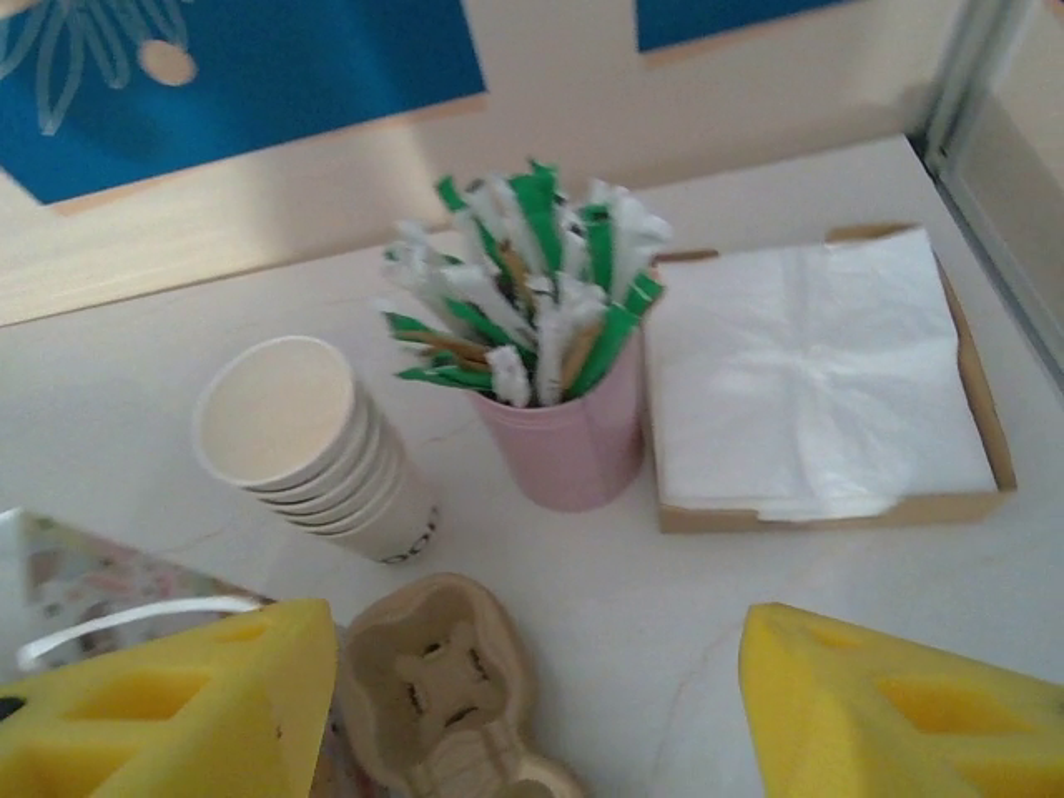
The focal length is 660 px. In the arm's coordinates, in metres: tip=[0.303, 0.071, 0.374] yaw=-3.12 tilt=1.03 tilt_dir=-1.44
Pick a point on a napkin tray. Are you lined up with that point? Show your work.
Napkin tray: at (823, 391)
Where the gripper would land if lowered vertically: (642, 759)
Offset right in the image ≈ 0.141 m
Offset up in the image ≈ 0.216 m
Image right, in the arm's axes = (cos(yaw), sin(yaw)) = (cos(-3.12), sin(-3.12)) = (-1.000, -0.022)
Image up, in the arm's axes = (-sin(yaw), cos(yaw)) = (0.022, -1.000)
Move = offset right · image right + offset up · image up = 0.141 · (-1.000, -0.022) + 0.216 · (0.022, -1.000) = (-0.136, -0.219) m
New position = tip + move = (0.303, 0.071) + (-0.136, -0.219) = (0.167, -0.148) m
Distance to move = √((-0.136)² + (-0.219)²) = 0.258 m
Lined up (within 0.02 m)? 0.258 ≥ 0.02, so no
